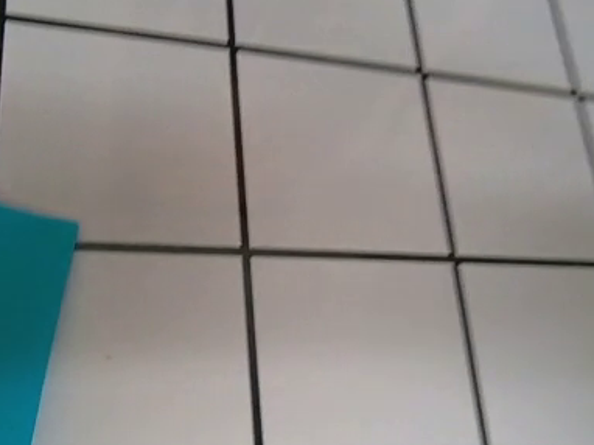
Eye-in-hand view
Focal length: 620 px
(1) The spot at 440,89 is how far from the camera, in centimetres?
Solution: About 32.5 cm
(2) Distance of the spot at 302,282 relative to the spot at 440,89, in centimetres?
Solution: About 13.5 cm
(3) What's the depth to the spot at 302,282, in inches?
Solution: About 10.1 in
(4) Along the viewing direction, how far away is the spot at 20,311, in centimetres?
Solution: About 21.0 cm
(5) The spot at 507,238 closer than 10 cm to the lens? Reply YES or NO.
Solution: NO
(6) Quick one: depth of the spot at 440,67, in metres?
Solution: About 0.331 m
